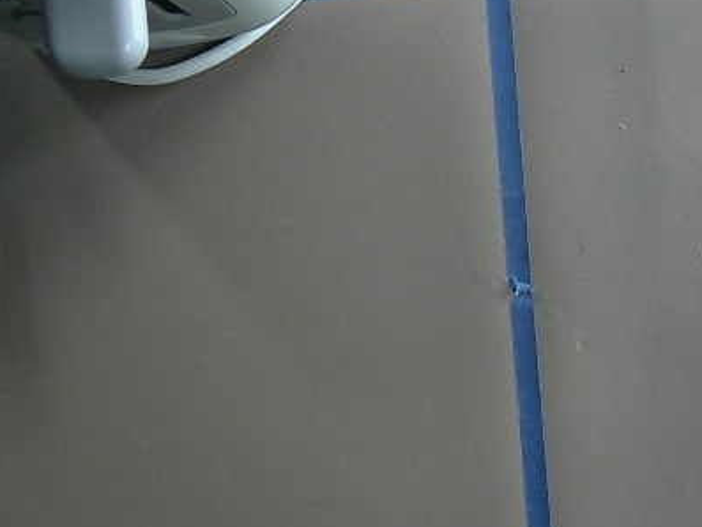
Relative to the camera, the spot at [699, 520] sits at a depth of 33 cm.
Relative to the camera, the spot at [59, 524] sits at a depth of 37 cm.
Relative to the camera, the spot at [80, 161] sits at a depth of 36 cm.
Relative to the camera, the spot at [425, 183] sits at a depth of 34 cm.
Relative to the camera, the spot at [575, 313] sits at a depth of 34 cm.
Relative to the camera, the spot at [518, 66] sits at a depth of 34 cm.
